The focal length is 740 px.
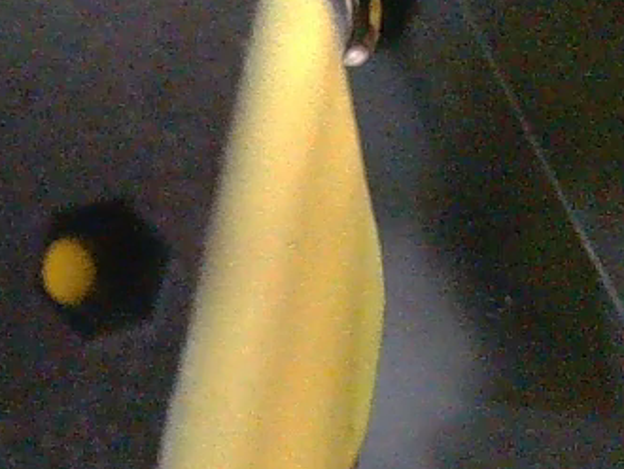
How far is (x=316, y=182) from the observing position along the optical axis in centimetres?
3.8

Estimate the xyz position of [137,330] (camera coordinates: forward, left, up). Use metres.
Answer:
(0.031, 0.007, -0.004)

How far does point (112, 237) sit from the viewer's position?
0.03 m

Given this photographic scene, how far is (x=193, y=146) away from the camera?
0.106 ft

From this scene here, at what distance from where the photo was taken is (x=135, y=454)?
0.099ft

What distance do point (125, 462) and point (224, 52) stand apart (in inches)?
0.73

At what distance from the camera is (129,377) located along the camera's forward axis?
0.100 ft

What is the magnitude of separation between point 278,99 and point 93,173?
1.0cm

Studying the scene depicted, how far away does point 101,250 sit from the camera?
31 mm

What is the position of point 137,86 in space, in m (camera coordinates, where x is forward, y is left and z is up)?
(0.031, 0.007, 0.006)

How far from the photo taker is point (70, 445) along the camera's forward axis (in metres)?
0.03

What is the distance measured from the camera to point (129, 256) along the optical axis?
31 millimetres

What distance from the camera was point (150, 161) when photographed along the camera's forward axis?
0.101 feet

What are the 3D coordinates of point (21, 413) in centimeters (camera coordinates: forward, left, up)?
(2.8, 1.1, -0.7)
